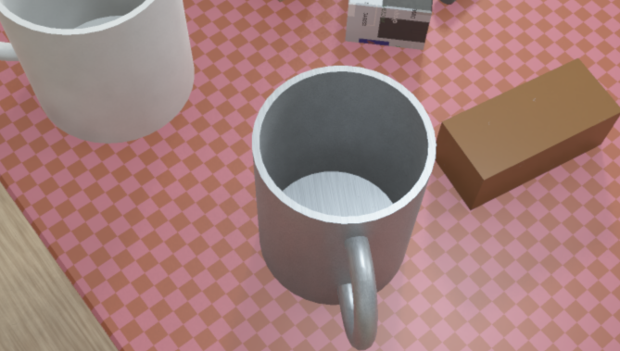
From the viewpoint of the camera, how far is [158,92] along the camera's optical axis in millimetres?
420

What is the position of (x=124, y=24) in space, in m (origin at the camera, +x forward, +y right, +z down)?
(0.364, -0.083, -0.067)

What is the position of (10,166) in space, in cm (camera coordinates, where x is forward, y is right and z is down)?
(43.1, -15.8, -0.5)

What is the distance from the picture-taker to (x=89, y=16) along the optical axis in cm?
47.0

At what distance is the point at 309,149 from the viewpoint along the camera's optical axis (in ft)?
1.326

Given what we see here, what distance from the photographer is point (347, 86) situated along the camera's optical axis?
36.1 centimetres

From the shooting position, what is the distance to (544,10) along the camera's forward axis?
1.611 ft

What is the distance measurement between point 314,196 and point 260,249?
3.9 centimetres

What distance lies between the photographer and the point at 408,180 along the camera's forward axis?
1.259 ft

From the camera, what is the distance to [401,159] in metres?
0.383

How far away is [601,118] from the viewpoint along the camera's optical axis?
0.414m

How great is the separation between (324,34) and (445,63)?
0.072m

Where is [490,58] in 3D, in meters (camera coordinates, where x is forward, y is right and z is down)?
(0.473, 0.105, -0.068)

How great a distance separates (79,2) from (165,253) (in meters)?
0.155

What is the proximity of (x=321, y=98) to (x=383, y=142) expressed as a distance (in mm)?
41

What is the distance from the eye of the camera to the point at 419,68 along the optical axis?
0.468m

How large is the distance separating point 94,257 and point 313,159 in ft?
0.394
